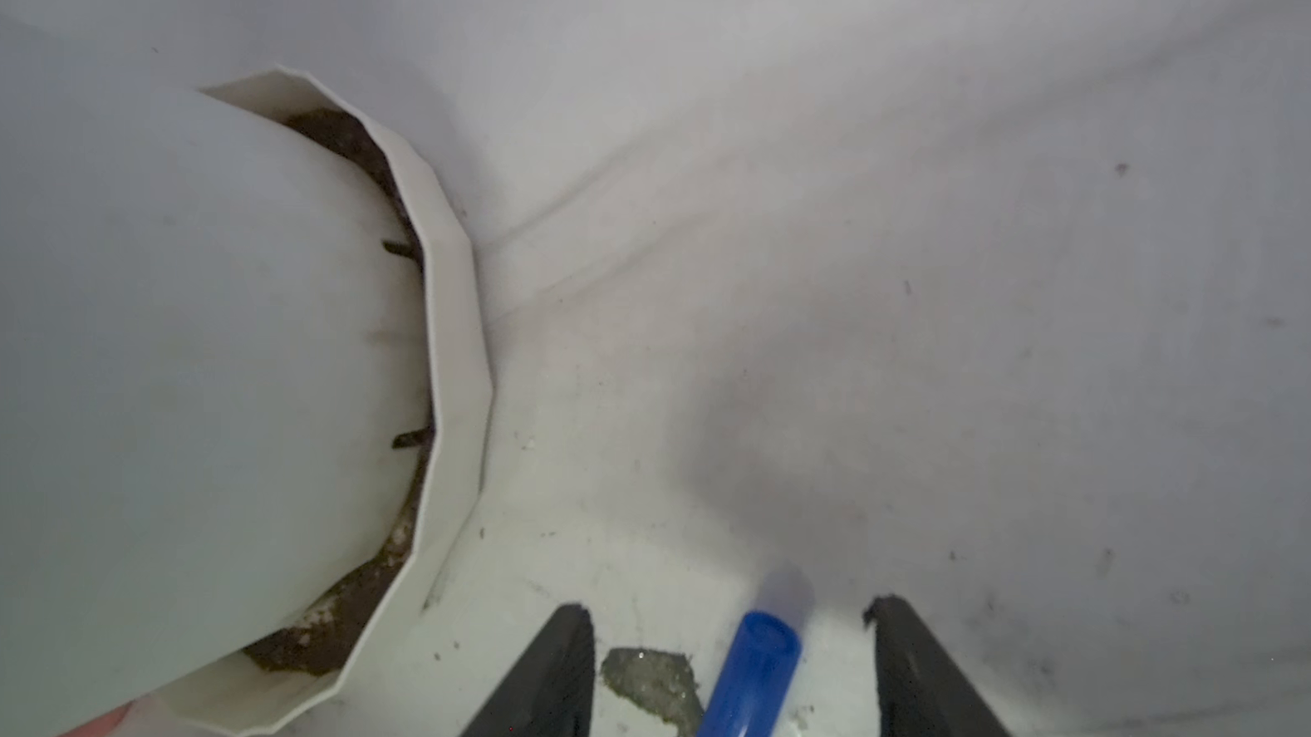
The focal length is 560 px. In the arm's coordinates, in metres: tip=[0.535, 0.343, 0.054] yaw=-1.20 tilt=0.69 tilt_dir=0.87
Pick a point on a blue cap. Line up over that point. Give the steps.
Blue cap: at (765, 649)
Going straight down, the gripper lands at: (767, 591)
Offset right in the picture ≈ 0.002 m
Offset up in the picture ≈ -0.007 m
Picture right, in the arm's axes = (cos(yaw), sin(yaw)) = (cos(-1.20), sin(-1.20)) = (0.362, -0.932)
Picture up, in the arm's axes = (-sin(yaw), cos(yaw)) = (0.932, 0.362)
Move = offset right × picture right + offset up × picture up = 0.002 × (0.362, -0.932) + (-0.007) × (0.932, 0.362) = (-0.006, -0.004) m
New position = tip + move = (0.535, 0.343) + (-0.006, -0.004) = (0.529, 0.339) m
Distance to move = √((-0.006)² + (-0.004)²) = 0.007 m
Already lined up (within 0.02 m)? 0.007 < 0.02, so yes
